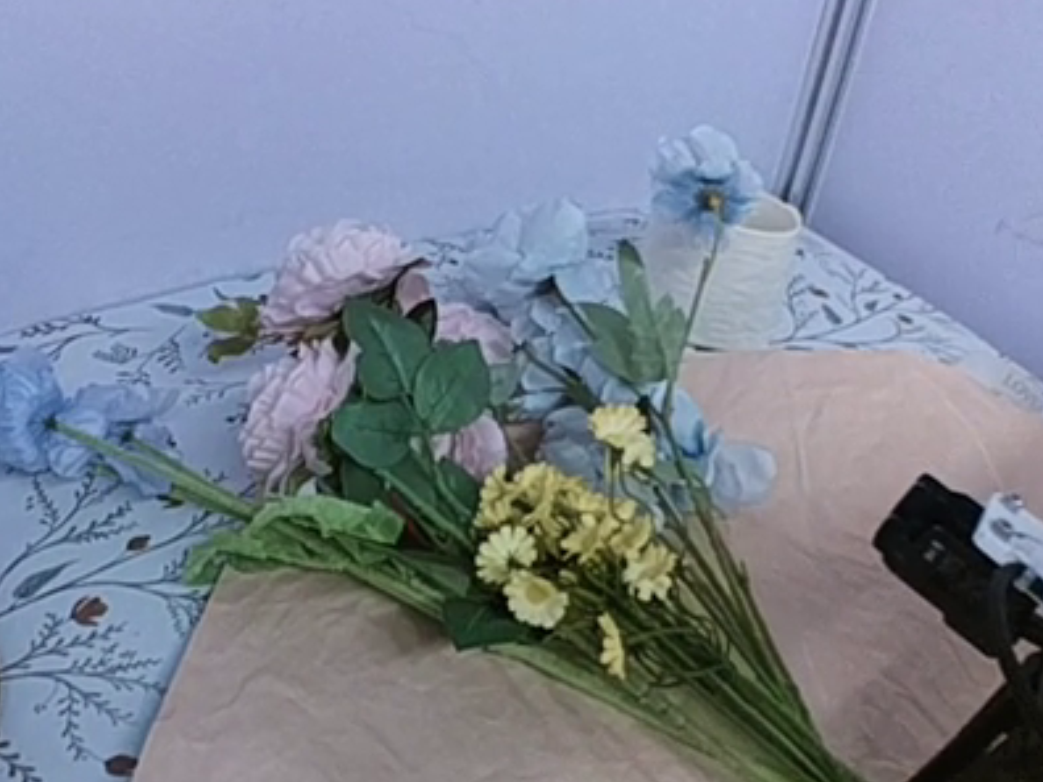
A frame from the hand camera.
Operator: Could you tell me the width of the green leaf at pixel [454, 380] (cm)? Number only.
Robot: 3.3
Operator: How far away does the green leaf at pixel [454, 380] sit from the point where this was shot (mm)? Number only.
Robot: 363
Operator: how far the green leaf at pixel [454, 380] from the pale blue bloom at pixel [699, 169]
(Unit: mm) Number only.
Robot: 182
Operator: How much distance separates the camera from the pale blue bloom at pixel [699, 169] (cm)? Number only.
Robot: 42.8
